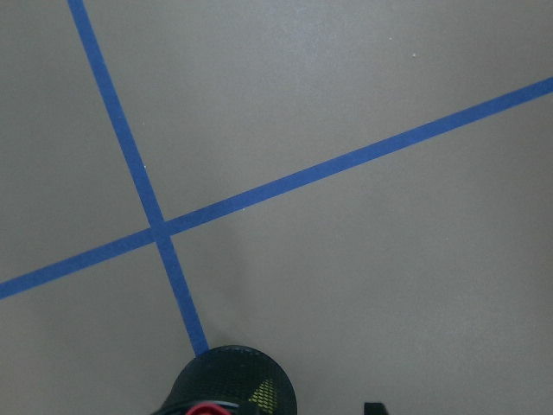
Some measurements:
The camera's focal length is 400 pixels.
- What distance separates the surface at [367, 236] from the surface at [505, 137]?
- In the real scene, the surface at [367, 236] and the surface at [505, 137] are separated by 11.5 cm, point to point.
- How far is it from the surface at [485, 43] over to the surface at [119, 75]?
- Going straight from the surface at [485, 43] to the surface at [119, 75] covers 25.2 cm.
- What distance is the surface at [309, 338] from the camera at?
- The distance from the camera to the surface at [309, 338] is 25.9 cm.
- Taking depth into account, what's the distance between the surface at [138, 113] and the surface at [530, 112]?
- The straight-line distance between the surface at [138, 113] and the surface at [530, 112] is 26.6 cm.
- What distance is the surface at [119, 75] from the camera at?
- The surface at [119, 75] has a depth from the camera of 27.2 cm.
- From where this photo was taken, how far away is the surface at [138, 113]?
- From the lens, the surface at [138, 113] is about 27.0 cm away.
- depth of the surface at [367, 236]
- From the look of it, the surface at [367, 236] is 26.4 cm from the camera.
